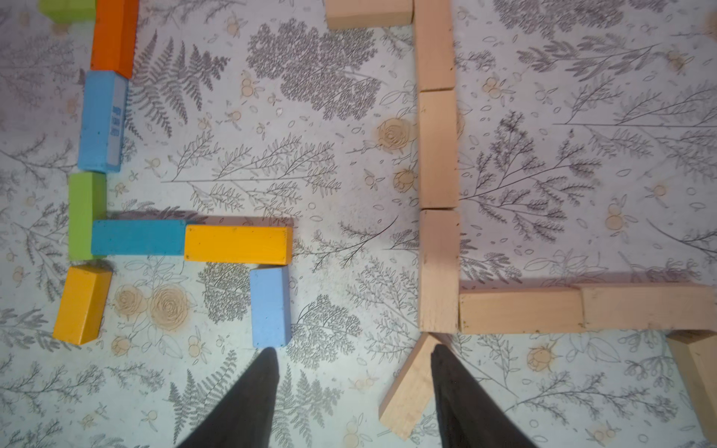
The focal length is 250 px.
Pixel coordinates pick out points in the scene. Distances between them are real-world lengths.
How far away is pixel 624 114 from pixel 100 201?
468 millimetres

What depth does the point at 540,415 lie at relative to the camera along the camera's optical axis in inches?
7.90

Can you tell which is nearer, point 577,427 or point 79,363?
point 577,427

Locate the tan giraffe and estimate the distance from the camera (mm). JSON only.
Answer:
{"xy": [519, 310], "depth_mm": 192}

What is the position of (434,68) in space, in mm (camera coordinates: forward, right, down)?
(208, 67, -116)

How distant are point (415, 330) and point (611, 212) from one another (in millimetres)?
183

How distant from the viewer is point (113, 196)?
24.3 cm

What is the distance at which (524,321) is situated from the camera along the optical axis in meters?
0.192

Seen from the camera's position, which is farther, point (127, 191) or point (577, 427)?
point (127, 191)

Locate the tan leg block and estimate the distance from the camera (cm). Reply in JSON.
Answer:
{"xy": [409, 385], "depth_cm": 19.8}

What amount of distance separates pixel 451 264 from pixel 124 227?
28.5 cm

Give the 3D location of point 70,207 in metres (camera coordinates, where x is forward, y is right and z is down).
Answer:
(0.231, -0.261, -0.011)

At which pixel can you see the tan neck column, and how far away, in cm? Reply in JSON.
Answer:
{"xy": [438, 271], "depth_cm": 19.8}

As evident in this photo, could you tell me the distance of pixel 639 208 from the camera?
0.664ft

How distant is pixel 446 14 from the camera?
20.9cm

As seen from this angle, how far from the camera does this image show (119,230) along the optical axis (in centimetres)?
22.5

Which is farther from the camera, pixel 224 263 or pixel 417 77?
pixel 224 263

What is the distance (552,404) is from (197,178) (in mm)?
354

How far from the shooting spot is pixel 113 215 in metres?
0.242

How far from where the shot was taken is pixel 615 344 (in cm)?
19.9
